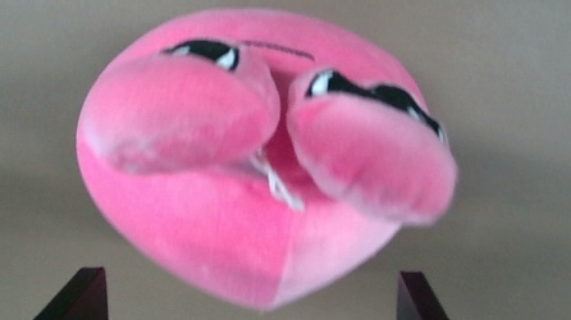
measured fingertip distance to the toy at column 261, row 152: 4.4 centimeters
